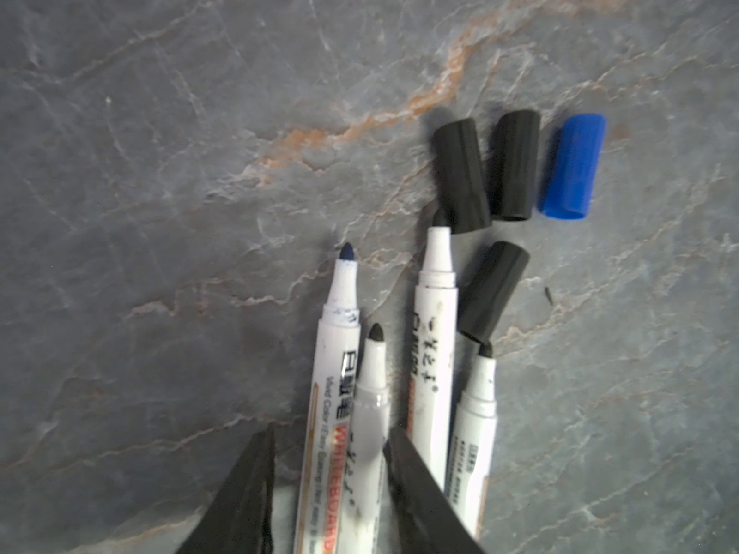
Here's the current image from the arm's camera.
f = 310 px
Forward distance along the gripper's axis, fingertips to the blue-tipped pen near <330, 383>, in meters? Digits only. 0.015
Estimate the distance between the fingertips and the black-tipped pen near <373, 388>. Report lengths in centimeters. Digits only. 2.5
